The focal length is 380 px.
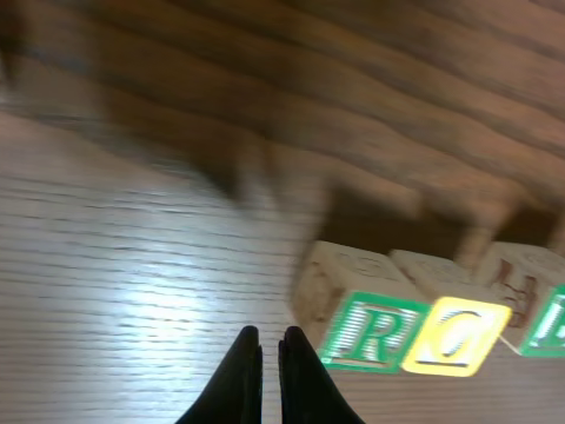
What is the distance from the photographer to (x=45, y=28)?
0.089 metres

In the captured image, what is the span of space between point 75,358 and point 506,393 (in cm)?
20.4

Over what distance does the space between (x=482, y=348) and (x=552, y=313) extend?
0.028 m

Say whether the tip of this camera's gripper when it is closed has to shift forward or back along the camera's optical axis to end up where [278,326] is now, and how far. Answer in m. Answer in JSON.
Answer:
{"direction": "forward", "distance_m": 0.048}

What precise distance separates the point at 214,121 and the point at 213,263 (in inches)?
1.82

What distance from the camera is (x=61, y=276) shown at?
11.4 centimetres

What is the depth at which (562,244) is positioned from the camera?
16.5 cm

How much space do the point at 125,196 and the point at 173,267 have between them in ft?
0.093

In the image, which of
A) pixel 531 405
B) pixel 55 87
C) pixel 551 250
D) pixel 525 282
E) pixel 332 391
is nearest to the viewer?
pixel 332 391

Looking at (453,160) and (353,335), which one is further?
(453,160)

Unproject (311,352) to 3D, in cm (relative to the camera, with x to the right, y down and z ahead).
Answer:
(0.6, 2.8, 7.6)

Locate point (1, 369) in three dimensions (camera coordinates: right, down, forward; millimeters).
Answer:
(-93, 52, 121)

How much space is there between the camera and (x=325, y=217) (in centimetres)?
13.0

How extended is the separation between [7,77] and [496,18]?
138 mm

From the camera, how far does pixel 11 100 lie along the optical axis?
0.093m

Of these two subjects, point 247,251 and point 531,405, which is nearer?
point 247,251

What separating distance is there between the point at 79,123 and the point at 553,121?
0.155 m

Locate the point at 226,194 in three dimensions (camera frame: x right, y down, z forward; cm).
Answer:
(-1.7, -0.5, 11.8)

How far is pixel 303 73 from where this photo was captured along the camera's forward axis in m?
0.109

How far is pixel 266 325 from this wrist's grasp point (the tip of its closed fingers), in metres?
0.047

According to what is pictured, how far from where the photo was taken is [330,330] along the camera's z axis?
0.111 meters

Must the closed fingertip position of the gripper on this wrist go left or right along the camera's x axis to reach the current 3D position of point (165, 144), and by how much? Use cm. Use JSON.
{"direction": "left", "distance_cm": 2.8}

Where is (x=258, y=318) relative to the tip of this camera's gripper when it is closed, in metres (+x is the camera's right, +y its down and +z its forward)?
(-0.004, 0.005, 0.045)

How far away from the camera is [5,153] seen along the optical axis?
0.318 ft

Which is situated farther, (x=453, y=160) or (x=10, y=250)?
(x=453, y=160)

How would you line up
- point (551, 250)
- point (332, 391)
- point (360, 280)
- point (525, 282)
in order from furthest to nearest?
point (551, 250)
point (525, 282)
point (360, 280)
point (332, 391)

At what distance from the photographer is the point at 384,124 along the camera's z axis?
122 mm
